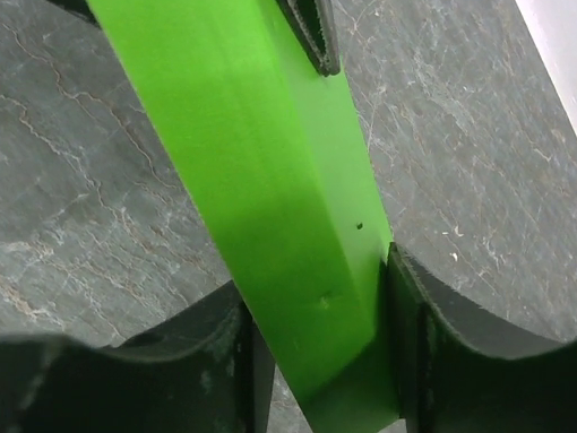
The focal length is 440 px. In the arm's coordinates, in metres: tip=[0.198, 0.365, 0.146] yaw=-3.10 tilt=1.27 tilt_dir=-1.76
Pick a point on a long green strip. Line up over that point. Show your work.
Long green strip: at (260, 135)
Spot straight below the gripper: (334, 254)
Error right in the image: about -0.055 m
Error up in the image: about 0.008 m
Image right, in the arm's axes = (cos(yaw), sin(yaw)) = (cos(-3.10), sin(-3.10)) = (-0.999, -0.042)
Image up, in the arm's axes = (-sin(yaw), cos(yaw)) = (0.042, -0.999)
Move = error right * image right + error up * image up = -0.055 * (-0.999, -0.042) + 0.008 * (0.042, -0.999) = (0.055, -0.006) m
Goal = tip + move = (0.198, 0.365) + (0.055, -0.006) = (0.253, 0.359) m
Length of the move = sqrt(0.055^2 + (-0.006)^2) = 0.055 m
Already lined up (within 0.02 m)? 0.055 >= 0.02, so no
